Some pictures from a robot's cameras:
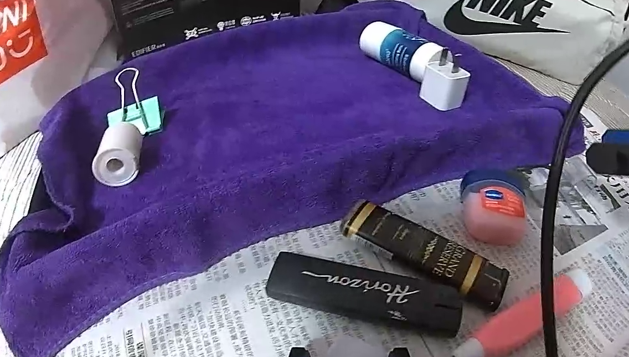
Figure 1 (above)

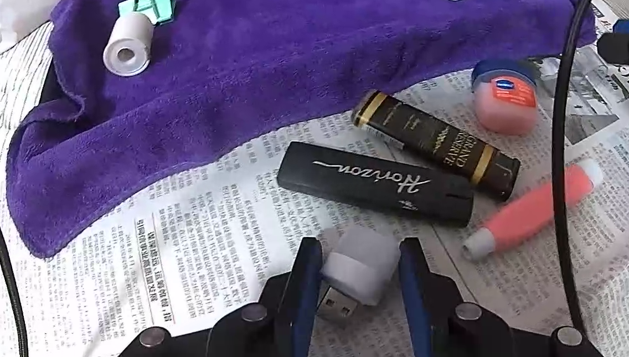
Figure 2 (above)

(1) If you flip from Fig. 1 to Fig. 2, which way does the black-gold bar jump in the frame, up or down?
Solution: up
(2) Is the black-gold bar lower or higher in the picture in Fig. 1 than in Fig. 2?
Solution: lower
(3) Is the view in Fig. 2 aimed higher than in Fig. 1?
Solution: no
